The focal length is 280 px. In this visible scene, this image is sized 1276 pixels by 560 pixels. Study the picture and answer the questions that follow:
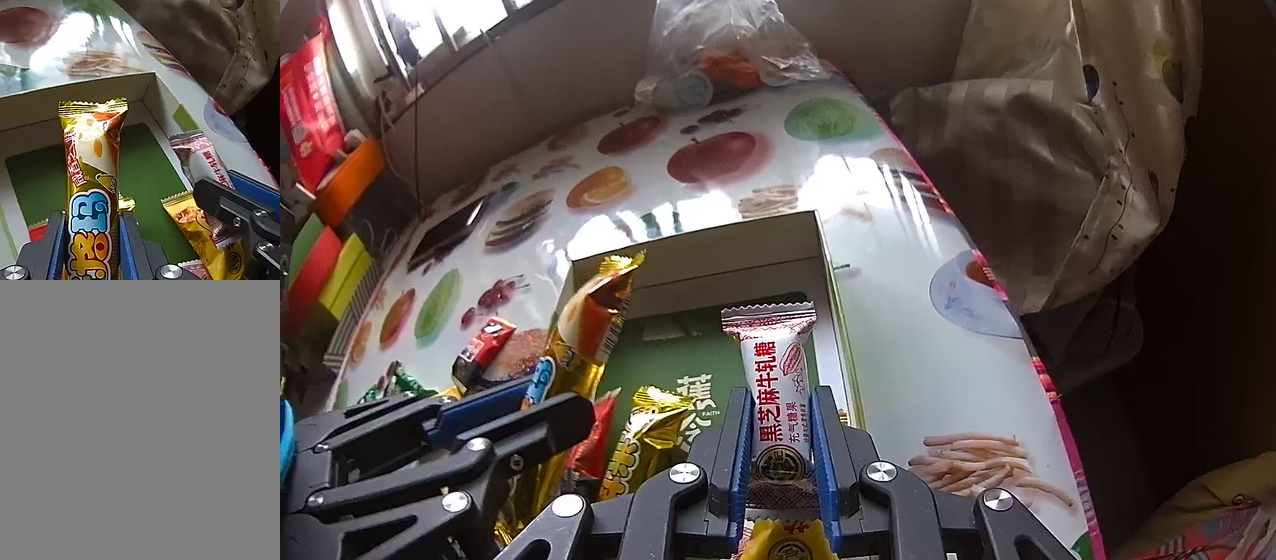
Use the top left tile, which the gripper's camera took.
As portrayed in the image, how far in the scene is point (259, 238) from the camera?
10.9cm

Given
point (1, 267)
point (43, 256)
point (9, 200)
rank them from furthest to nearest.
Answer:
point (9, 200), point (1, 267), point (43, 256)

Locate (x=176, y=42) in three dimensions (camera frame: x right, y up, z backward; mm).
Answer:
(82, 202, -555)

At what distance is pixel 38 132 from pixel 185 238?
131 millimetres

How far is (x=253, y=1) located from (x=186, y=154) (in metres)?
0.485

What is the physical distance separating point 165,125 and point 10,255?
15.8 cm

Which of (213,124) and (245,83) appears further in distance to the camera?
(245,83)

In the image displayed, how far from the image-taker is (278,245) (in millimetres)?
103

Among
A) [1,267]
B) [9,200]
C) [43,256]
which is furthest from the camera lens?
[9,200]

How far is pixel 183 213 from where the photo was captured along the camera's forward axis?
18.8 centimetres

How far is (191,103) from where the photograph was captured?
0.912 ft

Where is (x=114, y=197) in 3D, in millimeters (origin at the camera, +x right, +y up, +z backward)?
(-11, -25, -117)

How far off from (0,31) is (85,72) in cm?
11.0

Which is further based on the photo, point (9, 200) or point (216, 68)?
point (216, 68)

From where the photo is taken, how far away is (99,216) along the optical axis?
0.358ft

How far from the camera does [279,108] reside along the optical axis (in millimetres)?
769

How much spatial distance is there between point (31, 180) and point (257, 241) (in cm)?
14.1

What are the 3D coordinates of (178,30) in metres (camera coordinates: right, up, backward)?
(0.087, 0.228, -0.545)

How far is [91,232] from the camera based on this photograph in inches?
4.13

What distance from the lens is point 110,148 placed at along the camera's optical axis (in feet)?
0.412

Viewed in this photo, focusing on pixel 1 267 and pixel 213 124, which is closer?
pixel 1 267

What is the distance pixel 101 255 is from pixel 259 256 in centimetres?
6.3

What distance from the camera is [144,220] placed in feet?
0.607
